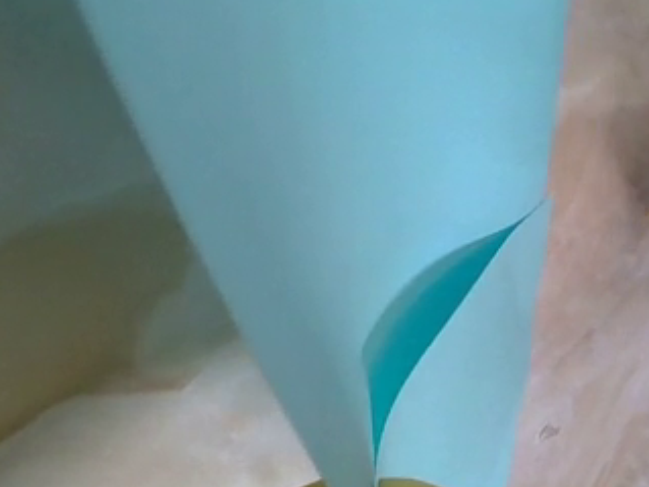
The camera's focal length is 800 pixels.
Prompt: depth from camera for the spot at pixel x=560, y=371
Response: Somewhere near 19.9 centimetres.

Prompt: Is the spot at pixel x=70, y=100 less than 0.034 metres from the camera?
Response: no

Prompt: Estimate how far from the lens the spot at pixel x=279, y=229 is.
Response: 10.4 centimetres from the camera.

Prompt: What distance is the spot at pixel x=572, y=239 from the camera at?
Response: 17.1 centimetres from the camera.

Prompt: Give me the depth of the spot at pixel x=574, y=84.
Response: Roughly 14.3 centimetres.

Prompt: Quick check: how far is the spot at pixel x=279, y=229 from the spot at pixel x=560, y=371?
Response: That's roughly 12.0 centimetres.

